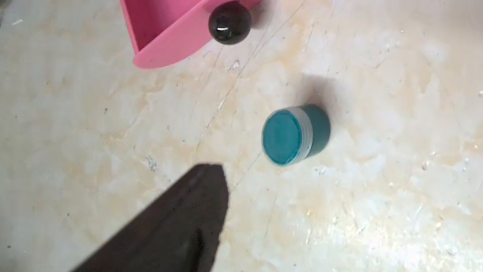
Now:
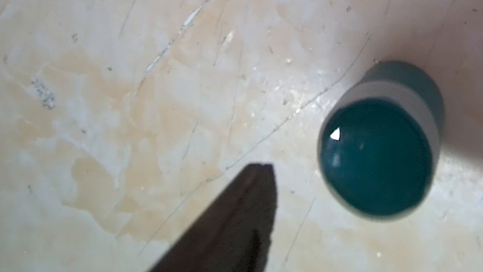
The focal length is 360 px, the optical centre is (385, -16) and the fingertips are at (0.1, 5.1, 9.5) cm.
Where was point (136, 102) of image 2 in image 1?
[195, 156]
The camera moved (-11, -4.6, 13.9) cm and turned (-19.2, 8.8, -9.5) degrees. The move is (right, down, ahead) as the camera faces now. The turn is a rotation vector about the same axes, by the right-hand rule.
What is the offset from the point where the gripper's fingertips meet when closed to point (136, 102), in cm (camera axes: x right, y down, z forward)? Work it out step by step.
Same point in image 1: (195, 156)
Lens distortion: small, but non-square pixels can throw off triangulation
Depth by eye ≈ 15.7 cm
Right of the camera ≈ -10.9 cm
Down from the camera ≈ 4.8 cm
Offset = (right, down, depth) - fingertips = (-10.9, 4.8, 15.7) - (0.1, 5.1, 9.5) = (-11.0, -0.3, 6.2) cm
Between the fingers? no
